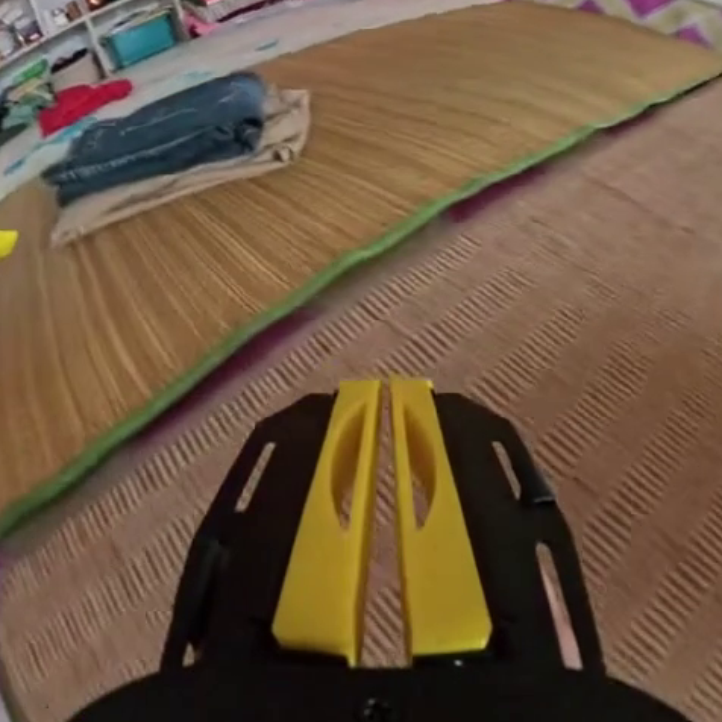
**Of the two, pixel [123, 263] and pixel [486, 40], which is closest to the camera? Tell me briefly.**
Of the two, pixel [123, 263] and pixel [486, 40], the one nearest the camera is pixel [123, 263].

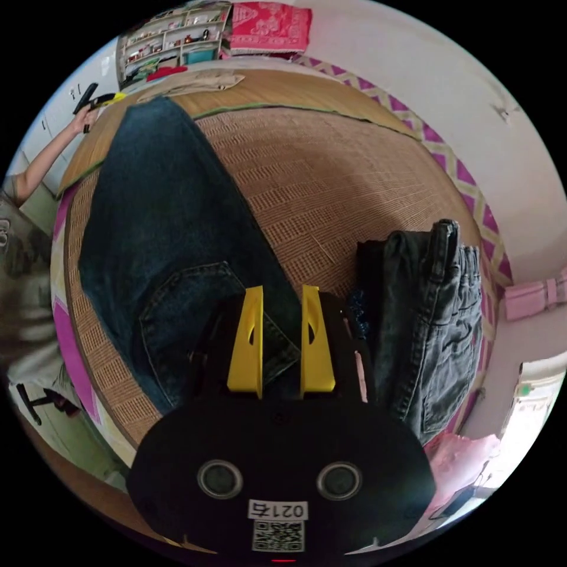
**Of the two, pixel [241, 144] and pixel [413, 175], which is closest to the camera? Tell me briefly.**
Of the two, pixel [241, 144] and pixel [413, 175], the one nearest the camera is pixel [241, 144].

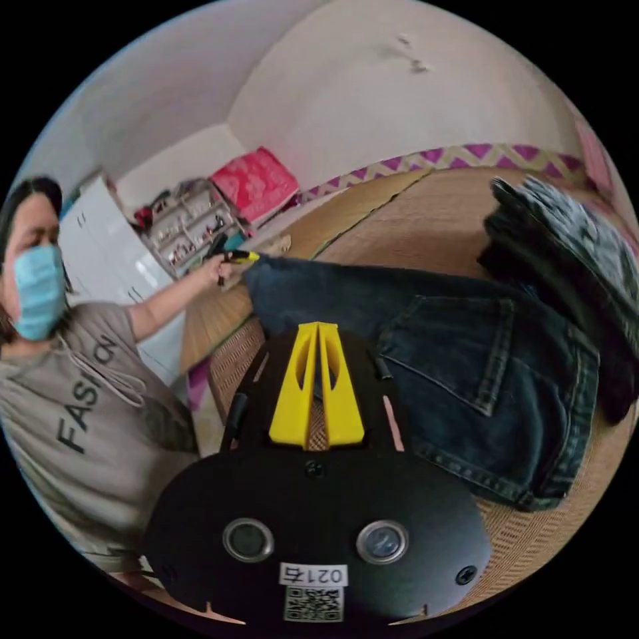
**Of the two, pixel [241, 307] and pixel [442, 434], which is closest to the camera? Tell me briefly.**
Of the two, pixel [241, 307] and pixel [442, 434], the one nearest the camera is pixel [442, 434].

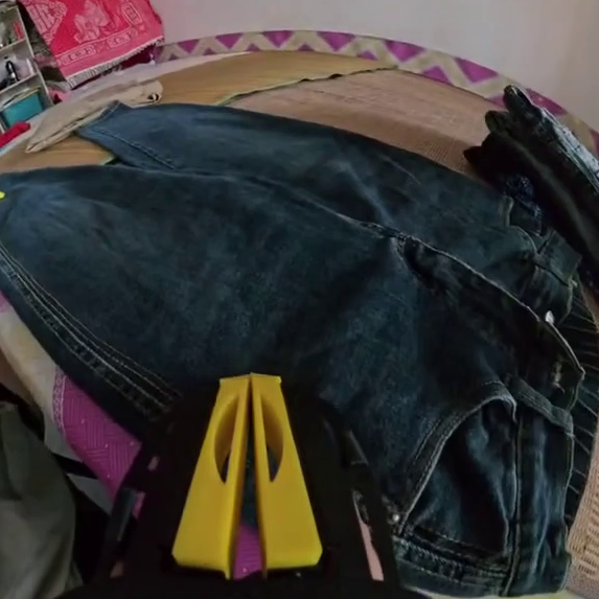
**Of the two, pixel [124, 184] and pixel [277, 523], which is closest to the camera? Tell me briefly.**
Of the two, pixel [124, 184] and pixel [277, 523], the one nearest the camera is pixel [277, 523].

